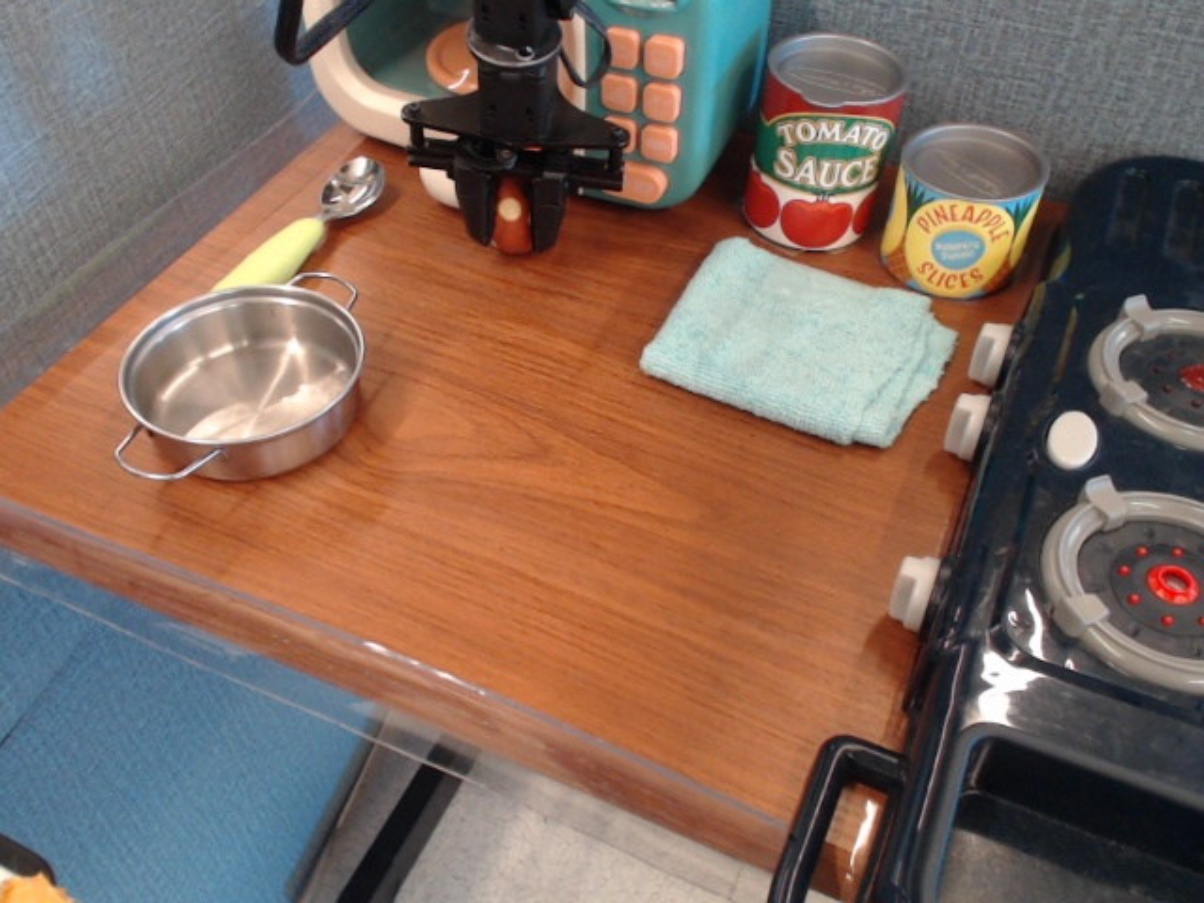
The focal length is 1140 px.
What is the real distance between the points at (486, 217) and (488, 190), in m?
0.01
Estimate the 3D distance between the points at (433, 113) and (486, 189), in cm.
4.2
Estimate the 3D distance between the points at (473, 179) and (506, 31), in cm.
8.0
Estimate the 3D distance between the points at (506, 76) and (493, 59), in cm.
0.8
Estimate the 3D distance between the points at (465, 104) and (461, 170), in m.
0.03
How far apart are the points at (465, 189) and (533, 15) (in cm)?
9.9
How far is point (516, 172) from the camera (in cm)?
52.5
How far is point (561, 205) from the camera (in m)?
0.53
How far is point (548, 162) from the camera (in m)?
0.52
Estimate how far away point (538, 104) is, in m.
0.48
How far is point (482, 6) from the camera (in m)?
0.45
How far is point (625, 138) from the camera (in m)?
0.51
